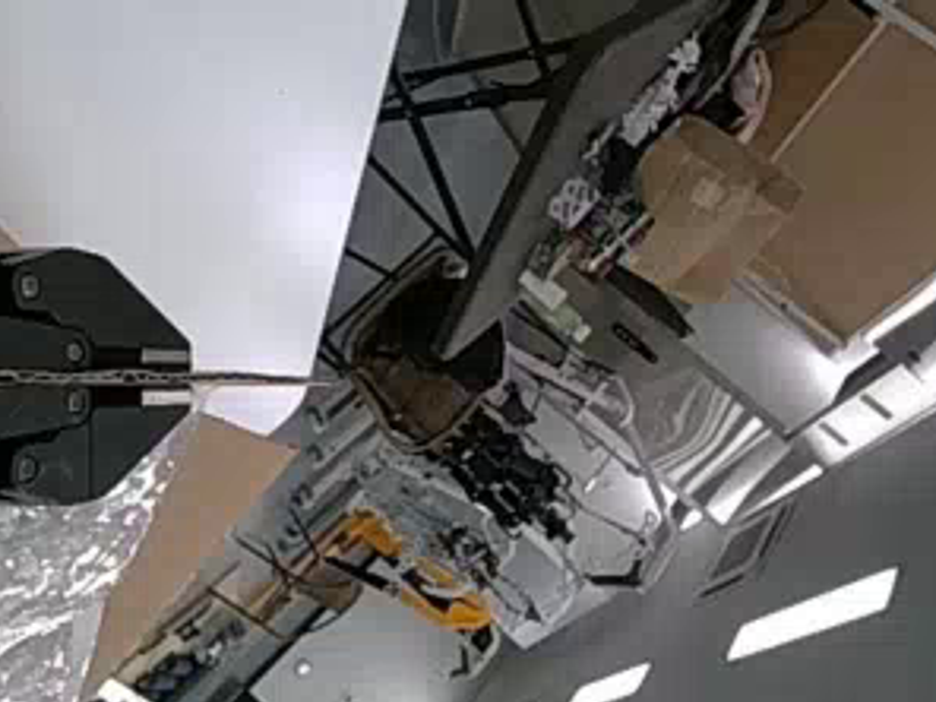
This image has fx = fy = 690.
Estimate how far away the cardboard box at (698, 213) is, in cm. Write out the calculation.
Real span ≈ 36.0 cm
Opposite edges: (654, 280), (744, 146)
Apparent span = √((744 - 654)² + (280 - 146)²) = 161 px
Distance from the camera = focal length · real span / apparent span = 690 · 36.0 / 161 = 154.3 cm
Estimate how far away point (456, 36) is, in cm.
198.3
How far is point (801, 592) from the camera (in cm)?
399.3
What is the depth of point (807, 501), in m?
4.875
